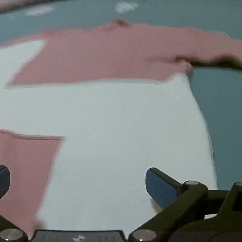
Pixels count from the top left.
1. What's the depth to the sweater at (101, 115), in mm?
259 millimetres
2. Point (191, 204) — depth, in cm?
7.7 centimetres
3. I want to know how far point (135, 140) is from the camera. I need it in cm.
22.4 centimetres
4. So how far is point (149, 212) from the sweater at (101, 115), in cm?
12.9 centimetres
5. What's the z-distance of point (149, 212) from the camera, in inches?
6.5 inches
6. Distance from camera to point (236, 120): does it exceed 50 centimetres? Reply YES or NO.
NO
